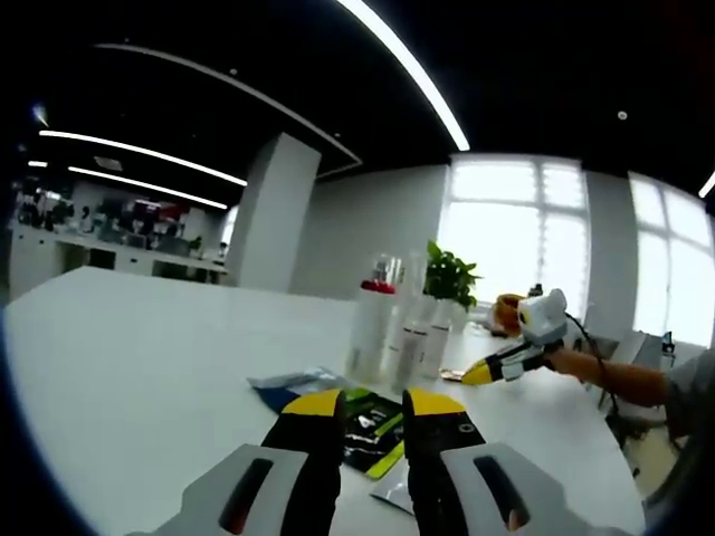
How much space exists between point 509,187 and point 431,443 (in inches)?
109.39

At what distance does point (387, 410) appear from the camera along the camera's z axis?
217mm

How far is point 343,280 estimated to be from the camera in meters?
3.196

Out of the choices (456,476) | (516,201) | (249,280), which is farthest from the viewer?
(249,280)

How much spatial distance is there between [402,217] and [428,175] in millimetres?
640

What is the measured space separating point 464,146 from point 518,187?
0.742 metres

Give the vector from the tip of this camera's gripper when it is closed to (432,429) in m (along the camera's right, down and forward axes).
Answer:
(0.026, 0.004, -0.051)

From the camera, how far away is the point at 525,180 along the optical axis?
2010 millimetres

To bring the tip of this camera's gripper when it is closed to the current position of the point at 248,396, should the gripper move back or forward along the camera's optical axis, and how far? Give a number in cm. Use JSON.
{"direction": "forward", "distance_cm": 5.8}

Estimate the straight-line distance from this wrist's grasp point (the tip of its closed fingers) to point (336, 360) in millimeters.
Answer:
245

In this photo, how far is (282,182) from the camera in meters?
2.577

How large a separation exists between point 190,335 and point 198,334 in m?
0.016

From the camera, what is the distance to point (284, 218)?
268.2 centimetres

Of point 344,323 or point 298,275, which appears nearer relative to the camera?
point 344,323

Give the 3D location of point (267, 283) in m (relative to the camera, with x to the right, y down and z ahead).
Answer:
(-1.198, 0.013, 2.620)

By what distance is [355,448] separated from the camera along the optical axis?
0.148 meters

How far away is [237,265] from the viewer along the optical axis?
2413 mm

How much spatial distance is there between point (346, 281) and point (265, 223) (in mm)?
1306

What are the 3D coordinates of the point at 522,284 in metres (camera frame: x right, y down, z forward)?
(1.487, 0.021, 1.958)

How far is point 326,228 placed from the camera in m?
3.563

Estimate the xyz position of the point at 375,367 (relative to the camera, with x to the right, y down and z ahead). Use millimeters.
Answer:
(9, 111, 292)

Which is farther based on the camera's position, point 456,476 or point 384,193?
point 384,193

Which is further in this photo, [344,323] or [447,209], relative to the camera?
[447,209]

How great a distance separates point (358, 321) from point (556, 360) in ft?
1.053

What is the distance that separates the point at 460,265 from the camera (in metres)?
1.026

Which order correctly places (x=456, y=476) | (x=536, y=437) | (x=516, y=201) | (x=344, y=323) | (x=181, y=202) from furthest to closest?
(x=181, y=202)
(x=516, y=201)
(x=344, y=323)
(x=536, y=437)
(x=456, y=476)

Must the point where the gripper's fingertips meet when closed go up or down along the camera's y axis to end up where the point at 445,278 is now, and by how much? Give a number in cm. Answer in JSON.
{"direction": "up", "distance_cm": 6.5}
